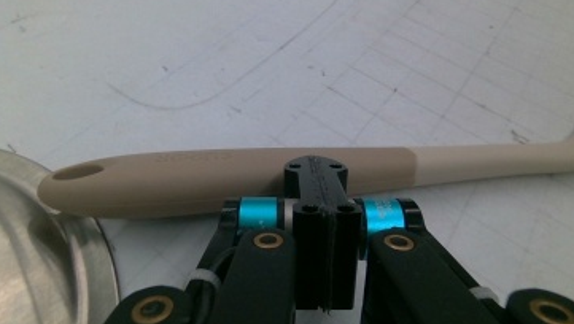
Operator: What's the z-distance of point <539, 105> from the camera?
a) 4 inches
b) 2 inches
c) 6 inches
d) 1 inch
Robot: c) 6 inches
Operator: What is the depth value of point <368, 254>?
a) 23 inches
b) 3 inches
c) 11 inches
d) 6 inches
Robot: b) 3 inches
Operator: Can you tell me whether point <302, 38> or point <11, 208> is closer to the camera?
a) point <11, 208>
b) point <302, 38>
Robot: a) point <11, 208>
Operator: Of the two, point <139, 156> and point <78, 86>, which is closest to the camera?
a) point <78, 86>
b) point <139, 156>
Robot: b) point <139, 156>
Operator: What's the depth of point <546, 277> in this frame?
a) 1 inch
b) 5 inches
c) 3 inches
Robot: b) 5 inches
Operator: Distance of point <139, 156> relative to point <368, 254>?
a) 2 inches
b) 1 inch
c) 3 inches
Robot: c) 3 inches
